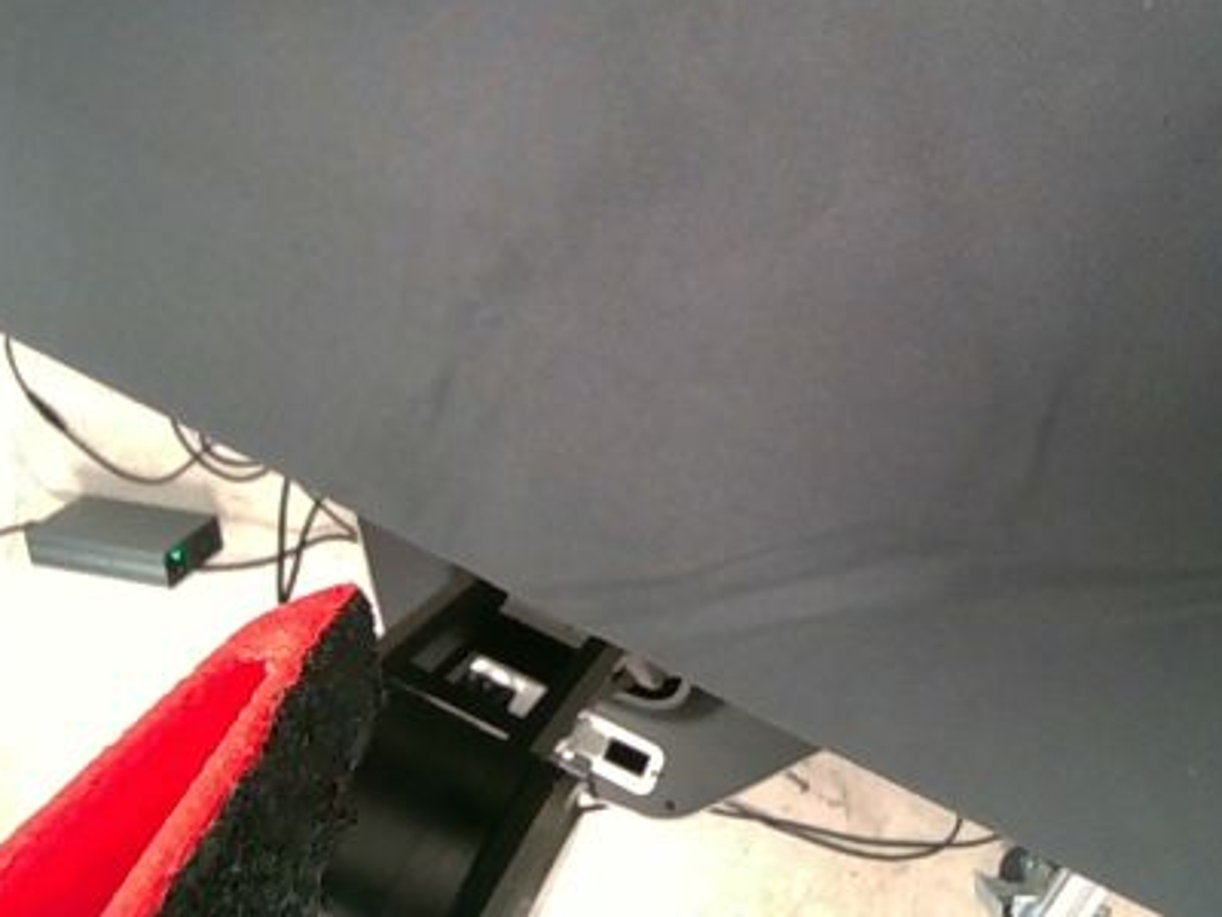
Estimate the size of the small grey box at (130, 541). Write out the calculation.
Real size ~ 22.0 cm
Edge pixels: (33, 527), (211, 553)
Size in the image = sqrt((211 - 33)**2 + (553 - 527)**2) = 180 px
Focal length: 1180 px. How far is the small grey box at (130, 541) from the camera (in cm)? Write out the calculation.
Distance = focal length * real size / size in the image = 1180 * 22.0 / 180 = 144.2 cm
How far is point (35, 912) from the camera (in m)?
0.066
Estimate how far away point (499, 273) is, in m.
0.242
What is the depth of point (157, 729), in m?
0.078
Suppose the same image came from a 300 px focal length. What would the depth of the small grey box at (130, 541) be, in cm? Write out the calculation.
Distance = focal length * real size / size in the image = 300 * 22.0 / 180 = 36.7 cm
